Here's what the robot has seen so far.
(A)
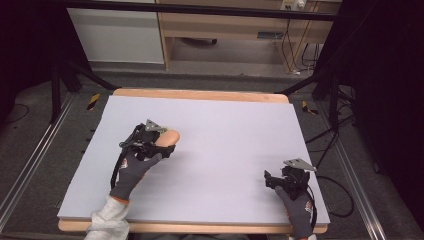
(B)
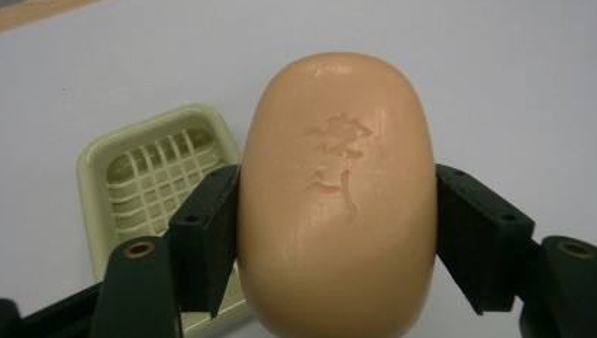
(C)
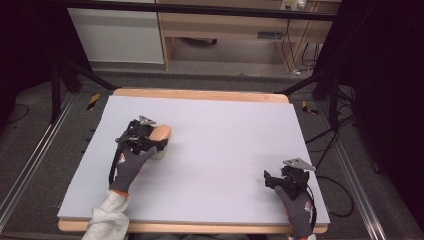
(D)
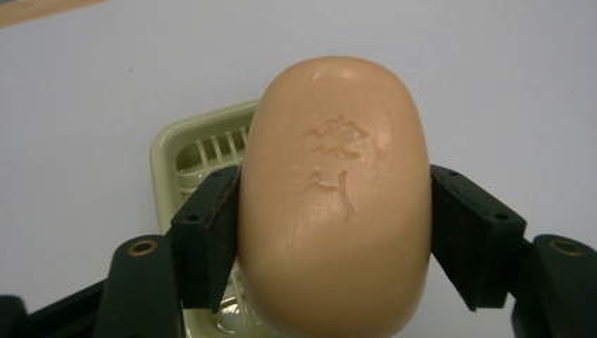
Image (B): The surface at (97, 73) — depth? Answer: 0.245 m
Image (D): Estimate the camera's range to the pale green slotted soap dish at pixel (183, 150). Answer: 0.173 m
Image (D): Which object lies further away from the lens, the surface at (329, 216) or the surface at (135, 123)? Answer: the surface at (135, 123)
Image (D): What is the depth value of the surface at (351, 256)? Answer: 0.072 m
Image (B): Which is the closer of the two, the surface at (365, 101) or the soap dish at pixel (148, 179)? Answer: the surface at (365, 101)
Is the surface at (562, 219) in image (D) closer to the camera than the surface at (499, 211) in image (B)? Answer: nope
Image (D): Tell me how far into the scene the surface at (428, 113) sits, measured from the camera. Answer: 0.210 m
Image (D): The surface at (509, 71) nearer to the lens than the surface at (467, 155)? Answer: nope
